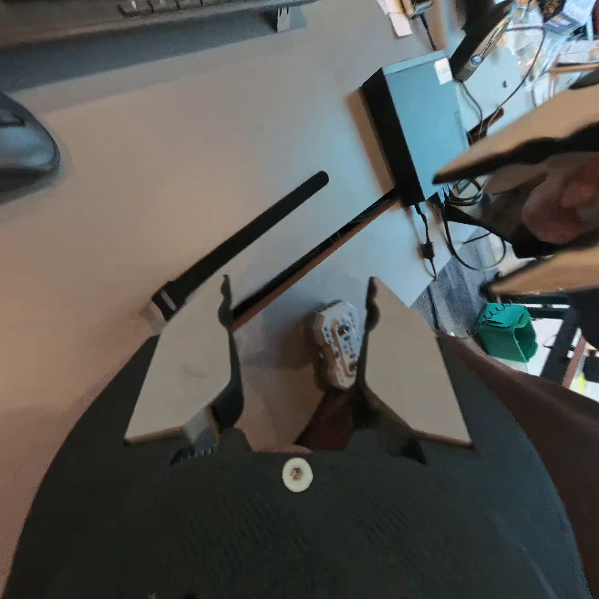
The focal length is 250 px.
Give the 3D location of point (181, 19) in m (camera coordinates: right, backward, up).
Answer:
(-0.095, -0.201, 0.224)

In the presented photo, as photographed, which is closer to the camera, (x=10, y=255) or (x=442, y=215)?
(x=10, y=255)

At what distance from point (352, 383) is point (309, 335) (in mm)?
79

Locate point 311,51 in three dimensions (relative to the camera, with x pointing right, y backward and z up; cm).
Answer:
(1.5, -30.9, 30.5)

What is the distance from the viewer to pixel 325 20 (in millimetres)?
319

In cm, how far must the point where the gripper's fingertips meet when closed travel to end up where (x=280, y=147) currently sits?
21.1

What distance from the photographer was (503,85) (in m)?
0.594

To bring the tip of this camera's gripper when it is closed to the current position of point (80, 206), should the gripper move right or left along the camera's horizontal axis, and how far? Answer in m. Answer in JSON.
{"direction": "left", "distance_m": 0.171}

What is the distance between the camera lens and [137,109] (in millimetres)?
215

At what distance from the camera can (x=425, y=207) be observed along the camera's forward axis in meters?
0.420

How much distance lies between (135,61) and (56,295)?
0.677 ft

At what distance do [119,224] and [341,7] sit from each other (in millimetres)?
403

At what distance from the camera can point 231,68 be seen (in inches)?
10.12

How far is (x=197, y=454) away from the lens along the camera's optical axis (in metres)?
0.066

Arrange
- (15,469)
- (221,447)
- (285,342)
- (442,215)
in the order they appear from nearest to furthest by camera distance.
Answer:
(221,447)
(15,469)
(285,342)
(442,215)

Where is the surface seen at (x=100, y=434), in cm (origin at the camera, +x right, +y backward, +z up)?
(-4.8, -6.0, -3.2)

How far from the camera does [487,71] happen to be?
1.808 ft

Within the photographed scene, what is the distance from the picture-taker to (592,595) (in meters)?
0.152

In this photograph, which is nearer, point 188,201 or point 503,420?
point 503,420

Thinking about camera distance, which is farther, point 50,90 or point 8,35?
point 50,90

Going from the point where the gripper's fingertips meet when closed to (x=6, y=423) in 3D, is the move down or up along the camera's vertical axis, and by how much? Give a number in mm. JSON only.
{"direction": "down", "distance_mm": 102}

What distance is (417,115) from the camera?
0.364m

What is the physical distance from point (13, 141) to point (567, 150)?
1.017 feet

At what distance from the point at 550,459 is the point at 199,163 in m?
0.392

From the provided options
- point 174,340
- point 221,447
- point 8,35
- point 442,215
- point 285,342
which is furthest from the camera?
point 442,215

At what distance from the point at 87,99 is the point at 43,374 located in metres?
0.215

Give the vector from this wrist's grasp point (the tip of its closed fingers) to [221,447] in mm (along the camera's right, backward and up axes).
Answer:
(-18, 95, -49)
